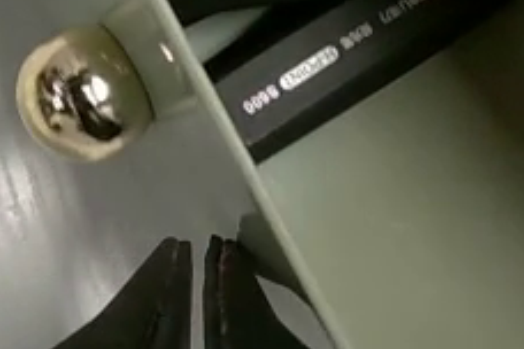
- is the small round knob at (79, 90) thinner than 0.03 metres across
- Yes.
